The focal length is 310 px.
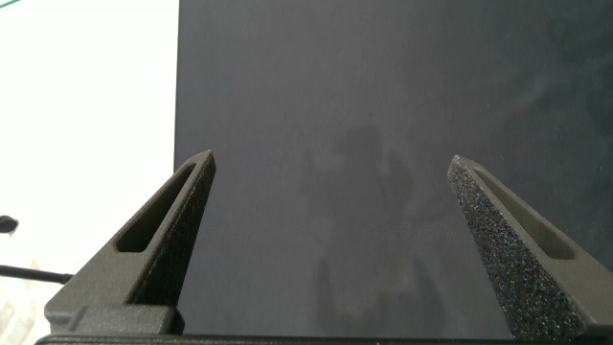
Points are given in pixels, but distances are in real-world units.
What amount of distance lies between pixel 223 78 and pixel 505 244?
44.1 cm

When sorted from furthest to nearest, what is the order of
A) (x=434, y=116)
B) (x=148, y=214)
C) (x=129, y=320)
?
(x=434, y=116) → (x=148, y=214) → (x=129, y=320)

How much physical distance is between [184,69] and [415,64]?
340mm

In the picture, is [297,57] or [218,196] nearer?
[218,196]

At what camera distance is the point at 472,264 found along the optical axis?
1.040 ft

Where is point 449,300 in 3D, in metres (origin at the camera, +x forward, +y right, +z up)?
(0.312, 0.145, -0.130)

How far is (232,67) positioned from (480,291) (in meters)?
0.423

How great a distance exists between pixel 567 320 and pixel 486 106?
354 mm

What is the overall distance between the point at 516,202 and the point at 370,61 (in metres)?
0.362

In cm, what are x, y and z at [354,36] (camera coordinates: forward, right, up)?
(43.6, 6.9, 19.0)

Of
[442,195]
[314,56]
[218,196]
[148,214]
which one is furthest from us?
[314,56]

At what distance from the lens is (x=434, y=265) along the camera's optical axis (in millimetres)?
326

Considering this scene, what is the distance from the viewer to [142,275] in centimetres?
7.0

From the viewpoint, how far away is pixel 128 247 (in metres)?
0.080

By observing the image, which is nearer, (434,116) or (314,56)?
(434,116)

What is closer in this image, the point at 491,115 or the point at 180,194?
the point at 180,194

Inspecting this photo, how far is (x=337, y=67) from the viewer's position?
0.428m

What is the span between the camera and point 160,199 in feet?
0.303

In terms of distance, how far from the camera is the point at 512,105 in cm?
35.8

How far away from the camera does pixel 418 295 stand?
321 millimetres

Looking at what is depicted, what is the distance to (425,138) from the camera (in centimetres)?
37.2

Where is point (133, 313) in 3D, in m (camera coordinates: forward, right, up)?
(0.062, -0.035, -0.028)

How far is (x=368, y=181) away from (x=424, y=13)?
25.1cm
